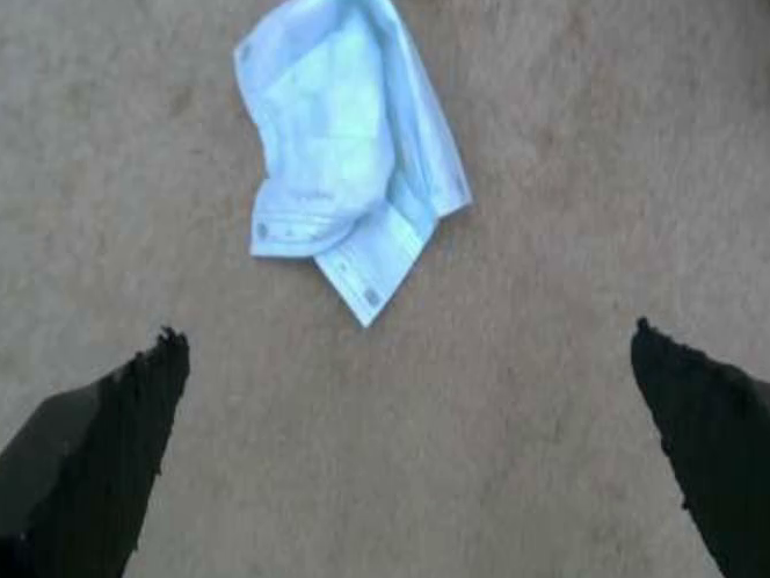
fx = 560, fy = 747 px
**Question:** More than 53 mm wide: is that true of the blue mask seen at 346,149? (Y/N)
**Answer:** Y

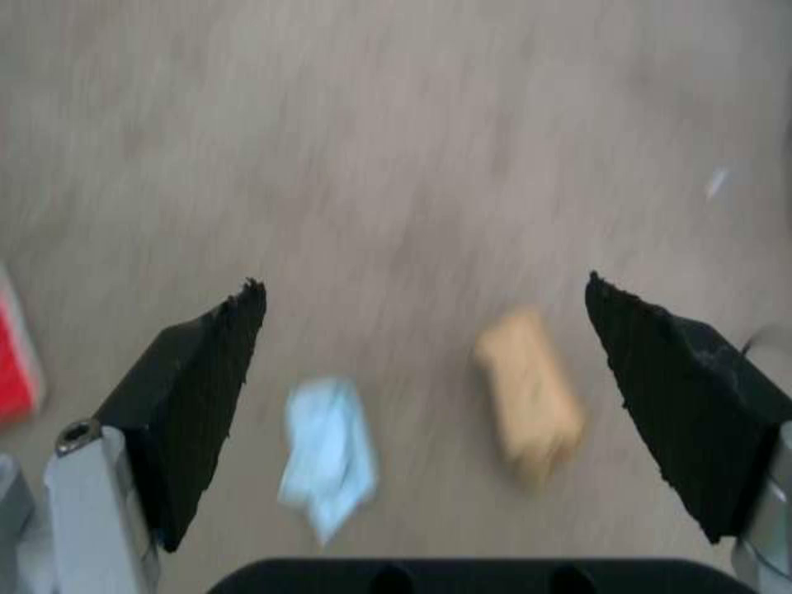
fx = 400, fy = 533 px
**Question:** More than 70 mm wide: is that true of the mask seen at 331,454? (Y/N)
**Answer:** Y

